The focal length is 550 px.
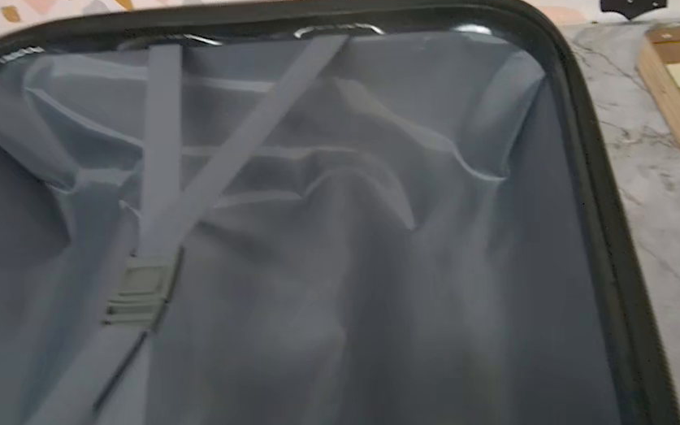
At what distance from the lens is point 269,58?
1.180ft

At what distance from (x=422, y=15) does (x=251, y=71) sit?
0.12 metres

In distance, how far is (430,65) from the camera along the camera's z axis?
0.35 m

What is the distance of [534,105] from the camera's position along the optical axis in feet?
1.00

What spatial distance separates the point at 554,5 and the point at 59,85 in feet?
1.43

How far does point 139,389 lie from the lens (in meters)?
0.21

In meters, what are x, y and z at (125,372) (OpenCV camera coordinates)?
(-0.087, 0.060, 0.217)

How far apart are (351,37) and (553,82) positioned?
128mm

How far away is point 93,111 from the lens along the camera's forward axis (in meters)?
0.39

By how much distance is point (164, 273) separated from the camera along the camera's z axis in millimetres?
242

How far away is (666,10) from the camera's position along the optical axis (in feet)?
1.68

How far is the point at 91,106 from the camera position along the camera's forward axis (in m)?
0.38

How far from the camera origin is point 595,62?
46.6cm

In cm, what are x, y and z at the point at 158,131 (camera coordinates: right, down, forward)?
(-10.5, -4.4, 31.2)

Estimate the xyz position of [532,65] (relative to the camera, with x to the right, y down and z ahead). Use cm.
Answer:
(10.7, -7.7, 30.9)
